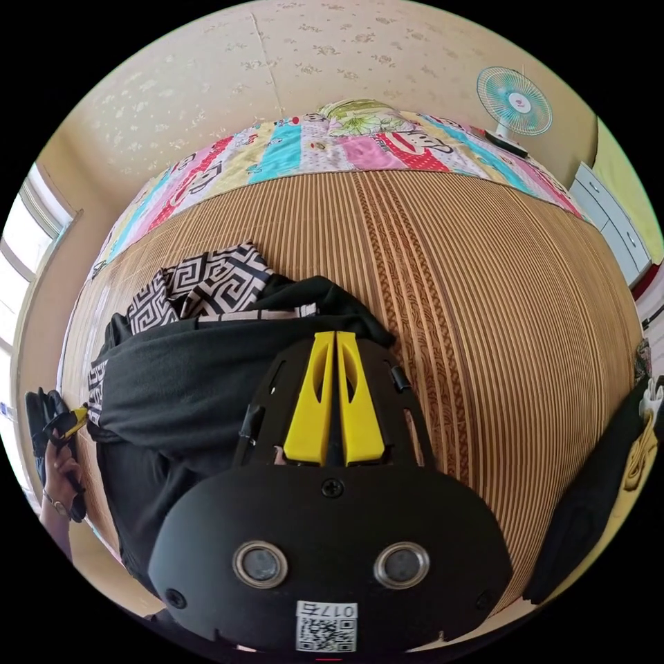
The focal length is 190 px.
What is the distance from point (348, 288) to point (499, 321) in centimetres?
16.8

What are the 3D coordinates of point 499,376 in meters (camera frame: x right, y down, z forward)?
(0.159, 0.036, 0.143)

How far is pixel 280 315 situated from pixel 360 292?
0.08m

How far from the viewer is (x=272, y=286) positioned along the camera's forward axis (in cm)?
18.3

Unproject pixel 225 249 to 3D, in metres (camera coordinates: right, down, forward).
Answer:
(-0.143, -0.118, 0.219)

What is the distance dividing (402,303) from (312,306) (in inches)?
3.36

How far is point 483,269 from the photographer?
0.19 m

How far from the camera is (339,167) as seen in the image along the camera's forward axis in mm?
293

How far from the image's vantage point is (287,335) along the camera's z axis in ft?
0.50

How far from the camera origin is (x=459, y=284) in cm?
18.1

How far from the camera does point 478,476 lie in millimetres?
116

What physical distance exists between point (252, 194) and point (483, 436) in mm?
460

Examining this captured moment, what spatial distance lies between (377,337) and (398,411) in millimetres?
90

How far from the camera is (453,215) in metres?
0.22

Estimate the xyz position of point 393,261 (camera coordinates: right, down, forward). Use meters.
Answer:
(0.066, -0.084, 0.197)

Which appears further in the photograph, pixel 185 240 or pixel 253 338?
pixel 185 240

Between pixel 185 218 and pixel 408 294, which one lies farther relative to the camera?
pixel 185 218

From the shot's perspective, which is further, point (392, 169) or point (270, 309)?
point (392, 169)

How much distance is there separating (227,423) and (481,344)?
0.24 meters

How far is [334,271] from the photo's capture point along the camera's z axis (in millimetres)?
197

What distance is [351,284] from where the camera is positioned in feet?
0.62
